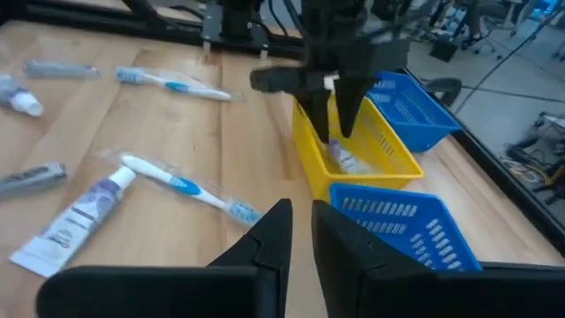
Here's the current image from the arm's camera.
1. Panning which way, right or left, would be a mistake if you want the tube at pixel (44, 255) centred in the shot?
right
2. Suppose a fan blew on the toothbrush at pixel (134, 75) from the side that faces away from the centre of the picture. Which way would it get pushed, left or right?
right
3. In pixel coordinates with the origin at the top-left and y increasing downward, which has the smaller y value: the toothbrush at pixel (134, 75) or the tube at pixel (44, 255)?
the toothbrush
